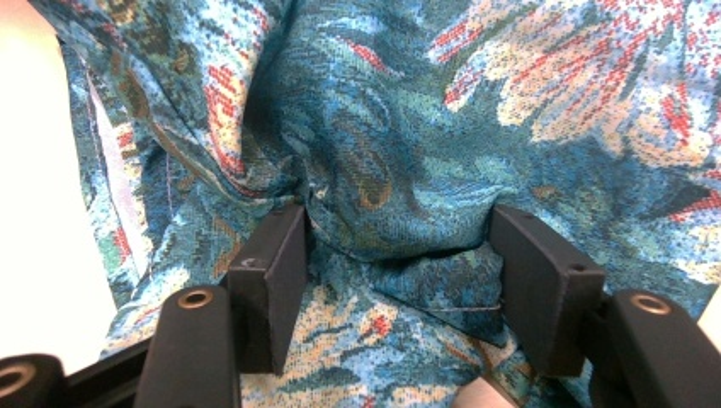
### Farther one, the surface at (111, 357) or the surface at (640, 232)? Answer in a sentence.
Ranking the surface at (111, 357) and the surface at (640, 232) by depth, the farther comes out as the surface at (640, 232).

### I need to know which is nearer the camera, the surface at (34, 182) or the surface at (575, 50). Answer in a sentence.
Out of the surface at (34, 182) and the surface at (575, 50), closest to the camera is the surface at (575, 50).

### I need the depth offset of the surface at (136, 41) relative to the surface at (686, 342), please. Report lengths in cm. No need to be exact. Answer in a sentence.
The depth offset of the surface at (136, 41) relative to the surface at (686, 342) is 3 cm.

